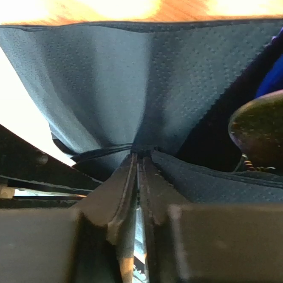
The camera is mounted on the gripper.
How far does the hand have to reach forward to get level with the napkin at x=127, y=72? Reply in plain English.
Approximately 0.7 cm.
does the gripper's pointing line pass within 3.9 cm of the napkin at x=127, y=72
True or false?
false
